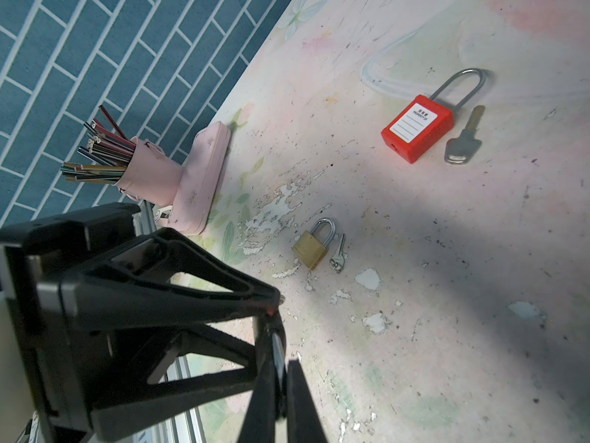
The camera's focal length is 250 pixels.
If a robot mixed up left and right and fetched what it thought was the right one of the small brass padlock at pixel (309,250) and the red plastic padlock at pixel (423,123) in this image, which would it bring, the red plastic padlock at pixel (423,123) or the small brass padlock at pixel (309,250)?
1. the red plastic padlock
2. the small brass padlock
2. the small brass padlock

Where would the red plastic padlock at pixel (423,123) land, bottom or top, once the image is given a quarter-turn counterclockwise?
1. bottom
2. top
2. top

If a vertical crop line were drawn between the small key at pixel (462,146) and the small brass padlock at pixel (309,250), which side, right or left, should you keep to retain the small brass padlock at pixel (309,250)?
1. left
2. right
1. left

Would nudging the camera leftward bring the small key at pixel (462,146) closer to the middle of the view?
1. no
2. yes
1. no

